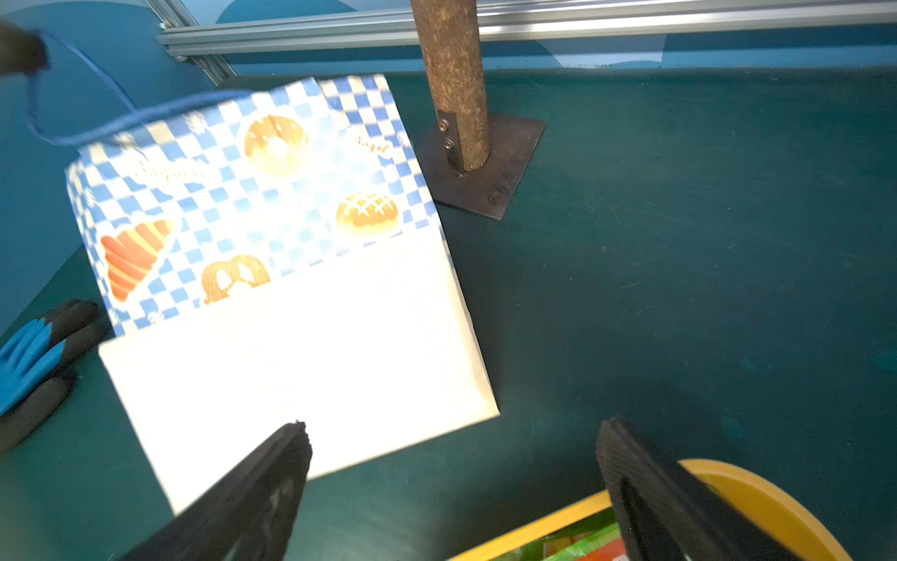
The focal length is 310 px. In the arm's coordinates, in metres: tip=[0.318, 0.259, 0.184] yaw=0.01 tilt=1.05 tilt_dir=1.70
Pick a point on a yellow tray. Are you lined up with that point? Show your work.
Yellow tray: pixel (763, 495)
Where the gripper would land if lowered straight down: (495, 470)
Gap right in the image ~ 0.133 m
Gap up in the image ~ -0.011 m
Image right, in the arm's axes = (cos(yaw), sin(yaw)) = (cos(0.01), sin(0.01)) = (1.000, 0.010)
Image up, in the arm's axes = (-sin(yaw), cos(yaw)) = (-0.010, 1.000)
Move = gap right * image right + gap up * image up = 0.133 * (1.000, 0.010) + (-0.011) * (-0.010, 1.000) = (0.133, -0.010) m
New position = tip + move = (0.318, 0.259) + (0.133, -0.010) = (0.451, 0.249) m
Distance to move = sqrt(0.133**2 + (-0.010)**2) = 0.133 m
Lined up (within 0.02 m)? 0.133 >= 0.02, so no
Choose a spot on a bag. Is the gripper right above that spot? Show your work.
Bag: pixel (290, 350)
Where the gripper would land if lowered straight down: (495, 470)
Gap right in the image ~ -0.133 m
Gap up in the image ~ 0.065 m
Image right, in the arm's axes = (cos(yaw), sin(yaw)) = (cos(0.01), sin(0.01)) = (1.000, 0.010)
Image up, in the arm's axes = (-sin(yaw), cos(yaw)) = (-0.010, 1.000)
Move = gap right * image right + gap up * image up = -0.133 * (1.000, 0.010) + 0.065 * (-0.010, 1.000) = (-0.134, 0.064) m
New position = tip + move = (0.318, 0.259) + (-0.134, 0.064) = (0.184, 0.323) m
Distance to move = sqrt((-0.134)**2 + 0.064**2) = 0.148 m
Lined up (within 0.02 m)? 0.148 >= 0.02, so no
